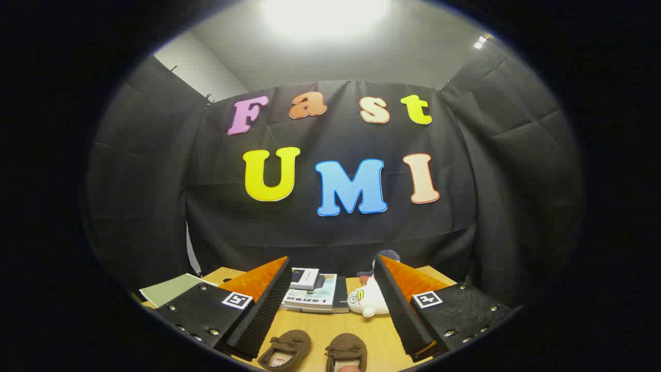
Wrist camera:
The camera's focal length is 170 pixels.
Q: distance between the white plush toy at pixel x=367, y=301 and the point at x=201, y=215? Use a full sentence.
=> The estimated distance from the point at x=201, y=215 to the white plush toy at pixel x=367, y=301 is 1058 mm.
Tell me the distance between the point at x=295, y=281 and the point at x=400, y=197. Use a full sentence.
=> The point at x=400, y=197 lies at a distance from the point at x=295, y=281 of about 673 mm.
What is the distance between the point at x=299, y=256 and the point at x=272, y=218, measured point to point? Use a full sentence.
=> A straight line from the point at x=299, y=256 to the point at x=272, y=218 would be 276 mm long.
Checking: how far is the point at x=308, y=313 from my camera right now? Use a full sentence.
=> Looking through the camera, the point at x=308, y=313 is about 424 mm away.
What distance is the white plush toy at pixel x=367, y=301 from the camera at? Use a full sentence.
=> From where the picture was taken, the white plush toy at pixel x=367, y=301 is about 404 mm away.
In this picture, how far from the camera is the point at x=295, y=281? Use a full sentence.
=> Looking through the camera, the point at x=295, y=281 is about 530 mm away.
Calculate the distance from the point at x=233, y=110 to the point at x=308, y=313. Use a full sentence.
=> The real-world distance between the point at x=233, y=110 and the point at x=308, y=313 is approximately 1414 mm.
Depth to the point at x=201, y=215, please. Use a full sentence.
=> Measured from the camera, the point at x=201, y=215 is 826 mm away.
